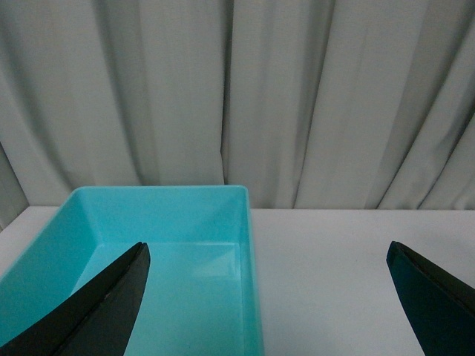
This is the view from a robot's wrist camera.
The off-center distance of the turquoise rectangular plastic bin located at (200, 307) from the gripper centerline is 0.054 metres to the left.
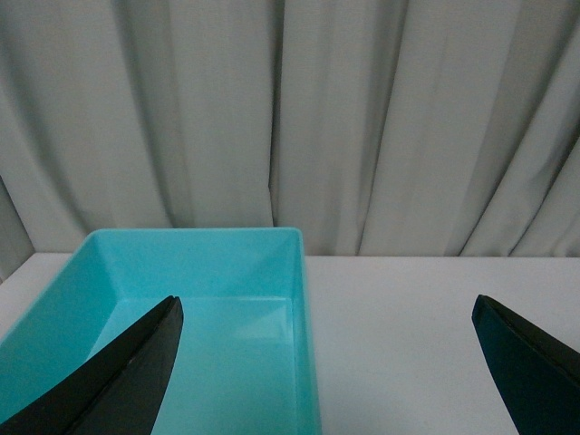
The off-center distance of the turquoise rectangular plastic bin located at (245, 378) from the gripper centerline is 0.053 metres to the left.
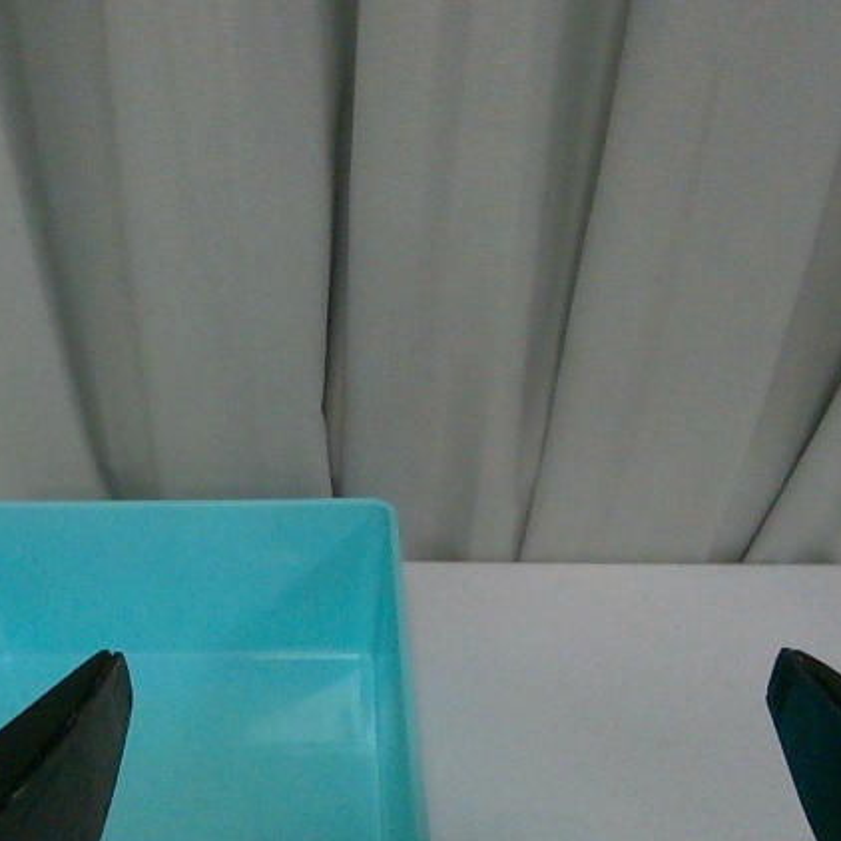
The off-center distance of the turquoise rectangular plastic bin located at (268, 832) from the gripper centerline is 0.053 metres to the left.
